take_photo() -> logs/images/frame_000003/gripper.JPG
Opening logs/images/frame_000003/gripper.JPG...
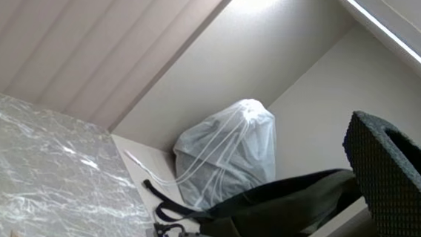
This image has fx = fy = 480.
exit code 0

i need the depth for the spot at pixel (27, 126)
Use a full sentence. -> The spot at pixel (27, 126) has a depth from the camera of 0.87 m.
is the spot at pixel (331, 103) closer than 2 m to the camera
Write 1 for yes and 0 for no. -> 1
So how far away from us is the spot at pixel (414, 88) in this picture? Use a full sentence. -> From the lens, the spot at pixel (414, 88) is about 1.13 m away.
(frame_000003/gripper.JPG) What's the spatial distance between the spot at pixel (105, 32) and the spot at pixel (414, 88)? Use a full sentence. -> A straight line from the spot at pixel (105, 32) to the spot at pixel (414, 88) would be 0.68 m long.
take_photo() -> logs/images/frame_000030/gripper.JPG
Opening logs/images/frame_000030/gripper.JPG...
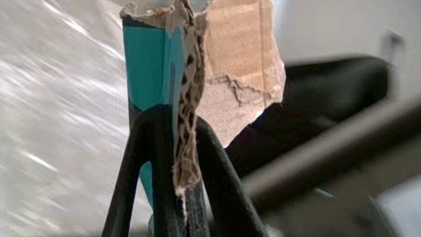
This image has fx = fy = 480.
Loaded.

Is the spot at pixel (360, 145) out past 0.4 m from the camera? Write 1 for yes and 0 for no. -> 1
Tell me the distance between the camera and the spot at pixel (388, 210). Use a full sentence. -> The z-distance from the camera to the spot at pixel (388, 210) is 0.65 m.
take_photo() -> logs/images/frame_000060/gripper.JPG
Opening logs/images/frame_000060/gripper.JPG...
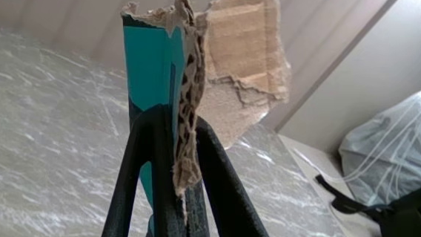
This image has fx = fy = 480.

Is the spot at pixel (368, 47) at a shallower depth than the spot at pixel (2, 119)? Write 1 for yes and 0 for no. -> 0
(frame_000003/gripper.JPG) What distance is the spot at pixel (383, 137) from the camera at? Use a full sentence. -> The camera sees the spot at pixel (383, 137) at a depth of 0.11 m.
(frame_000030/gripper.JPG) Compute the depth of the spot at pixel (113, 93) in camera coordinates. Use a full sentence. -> Measured from the camera, the spot at pixel (113, 93) is 0.75 m away.
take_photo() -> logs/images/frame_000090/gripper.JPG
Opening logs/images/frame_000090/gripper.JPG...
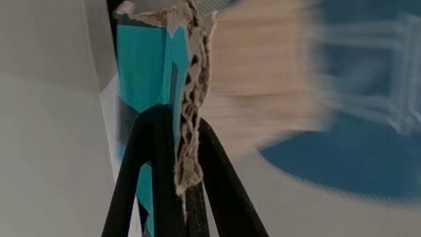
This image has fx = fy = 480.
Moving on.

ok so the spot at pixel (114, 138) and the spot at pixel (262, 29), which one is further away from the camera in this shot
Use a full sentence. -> Between the spot at pixel (114, 138) and the spot at pixel (262, 29), the more distant from the lens is the spot at pixel (114, 138).
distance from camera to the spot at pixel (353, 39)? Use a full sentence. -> The camera is separated from the spot at pixel (353, 39) by 0.15 m.
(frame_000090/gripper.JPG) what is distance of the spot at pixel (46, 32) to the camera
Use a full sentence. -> Seen from the camera, the spot at pixel (46, 32) lies at a depth of 0.19 m.
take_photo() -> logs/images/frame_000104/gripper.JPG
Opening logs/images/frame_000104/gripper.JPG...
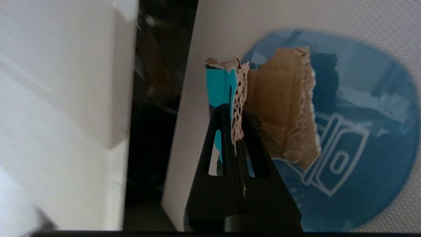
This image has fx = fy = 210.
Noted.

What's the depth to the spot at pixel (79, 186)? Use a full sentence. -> The depth of the spot at pixel (79, 186) is 0.17 m.
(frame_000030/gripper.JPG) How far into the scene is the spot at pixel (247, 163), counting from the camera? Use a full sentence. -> The depth of the spot at pixel (247, 163) is 0.86 m.
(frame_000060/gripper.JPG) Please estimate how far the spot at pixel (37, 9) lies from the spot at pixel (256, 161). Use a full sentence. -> The spot at pixel (37, 9) and the spot at pixel (256, 161) are 0.51 m apart.
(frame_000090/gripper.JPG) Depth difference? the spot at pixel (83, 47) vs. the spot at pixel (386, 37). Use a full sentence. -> How much farther the spot at pixel (83, 47) is than the spot at pixel (386, 37) from the camera: 0.04 m.
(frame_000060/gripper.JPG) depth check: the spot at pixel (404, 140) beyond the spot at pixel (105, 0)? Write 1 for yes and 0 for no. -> 1
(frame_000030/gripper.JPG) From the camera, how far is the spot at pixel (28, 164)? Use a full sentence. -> Looking through the camera, the spot at pixel (28, 164) is about 0.50 m away.
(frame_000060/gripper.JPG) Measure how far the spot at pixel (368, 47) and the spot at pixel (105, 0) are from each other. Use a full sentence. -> The distance of the spot at pixel (368, 47) from the spot at pixel (105, 0) is about 0.61 m.
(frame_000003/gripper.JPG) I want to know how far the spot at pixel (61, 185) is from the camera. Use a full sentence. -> The estimated depth of the spot at pixel (61, 185) from the camera is 0.82 m.
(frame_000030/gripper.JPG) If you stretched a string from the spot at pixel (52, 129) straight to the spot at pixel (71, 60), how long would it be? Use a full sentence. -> Measured in 3D, the distance from the spot at pixel (52, 129) to the spot at pixel (71, 60) is 0.17 m.
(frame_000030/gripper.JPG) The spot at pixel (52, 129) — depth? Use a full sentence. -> From the lens, the spot at pixel (52, 129) is about 0.57 m away.
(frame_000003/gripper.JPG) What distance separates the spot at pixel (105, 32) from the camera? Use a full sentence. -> The spot at pixel (105, 32) is at a depth of 0.91 m.
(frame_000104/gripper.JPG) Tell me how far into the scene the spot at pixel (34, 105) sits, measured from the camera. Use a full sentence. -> The distance from the camera to the spot at pixel (34, 105) is 0.17 m.
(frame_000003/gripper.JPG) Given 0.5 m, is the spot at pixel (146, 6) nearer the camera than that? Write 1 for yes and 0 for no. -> 0
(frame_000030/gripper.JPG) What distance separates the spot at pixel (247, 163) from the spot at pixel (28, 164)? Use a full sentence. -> The real-world distance between the spot at pixel (247, 163) and the spot at pixel (28, 164) is approximately 0.44 m.
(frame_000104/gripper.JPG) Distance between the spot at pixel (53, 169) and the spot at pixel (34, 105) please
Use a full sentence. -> A string stretched from the spot at pixel (53, 169) to the spot at pixel (34, 105) would measure 0.06 m.
